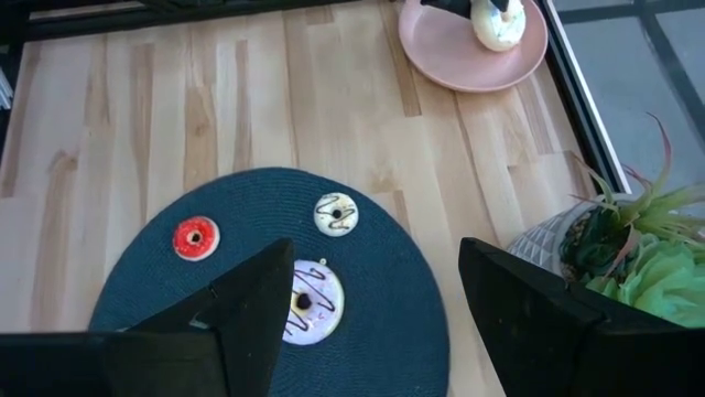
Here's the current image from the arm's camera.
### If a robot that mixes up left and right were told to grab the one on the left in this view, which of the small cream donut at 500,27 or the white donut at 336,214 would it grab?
the small cream donut

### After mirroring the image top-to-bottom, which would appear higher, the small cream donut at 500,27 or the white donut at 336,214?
the white donut

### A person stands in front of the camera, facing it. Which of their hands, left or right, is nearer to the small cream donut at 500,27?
left

